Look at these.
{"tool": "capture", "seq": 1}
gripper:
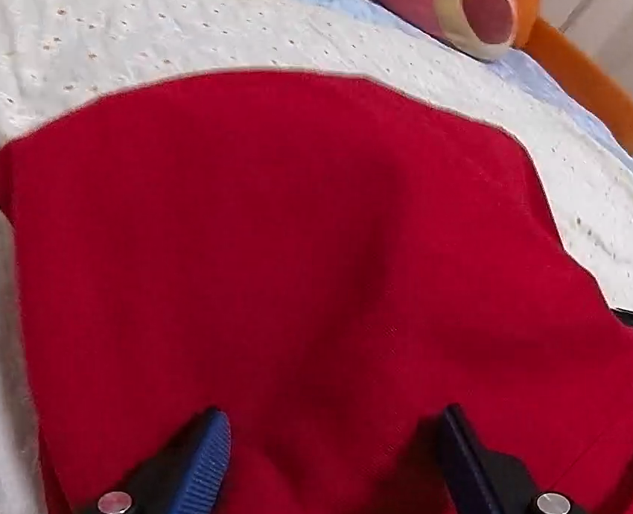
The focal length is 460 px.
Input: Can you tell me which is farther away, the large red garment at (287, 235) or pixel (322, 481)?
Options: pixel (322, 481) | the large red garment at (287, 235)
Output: the large red garment at (287, 235)
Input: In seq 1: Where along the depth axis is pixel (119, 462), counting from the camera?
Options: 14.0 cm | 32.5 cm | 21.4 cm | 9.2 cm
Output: 9.2 cm
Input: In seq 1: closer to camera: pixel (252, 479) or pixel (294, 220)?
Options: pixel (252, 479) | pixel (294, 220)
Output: pixel (252, 479)
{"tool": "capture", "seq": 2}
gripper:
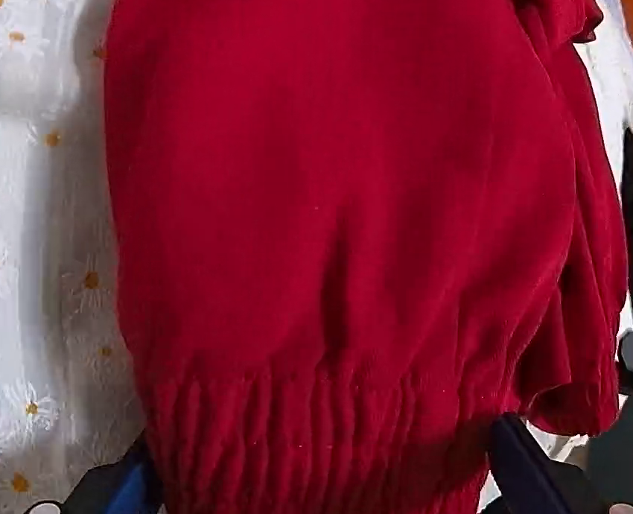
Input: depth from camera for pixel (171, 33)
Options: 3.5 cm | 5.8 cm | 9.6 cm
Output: 9.6 cm
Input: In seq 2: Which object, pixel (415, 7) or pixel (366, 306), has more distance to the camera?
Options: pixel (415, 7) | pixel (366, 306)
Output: pixel (415, 7)
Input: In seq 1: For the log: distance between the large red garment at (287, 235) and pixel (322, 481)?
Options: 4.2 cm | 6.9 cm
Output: 6.9 cm
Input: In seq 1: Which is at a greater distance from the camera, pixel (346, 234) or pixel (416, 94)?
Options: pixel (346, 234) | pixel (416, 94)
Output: pixel (416, 94)
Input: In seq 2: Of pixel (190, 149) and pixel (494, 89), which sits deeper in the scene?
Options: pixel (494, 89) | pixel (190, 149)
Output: pixel (494, 89)
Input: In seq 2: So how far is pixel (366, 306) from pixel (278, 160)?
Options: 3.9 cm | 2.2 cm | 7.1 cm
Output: 3.9 cm
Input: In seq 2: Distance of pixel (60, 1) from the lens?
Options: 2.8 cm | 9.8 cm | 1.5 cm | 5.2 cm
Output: 9.8 cm
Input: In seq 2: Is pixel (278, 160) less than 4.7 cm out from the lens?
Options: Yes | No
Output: No
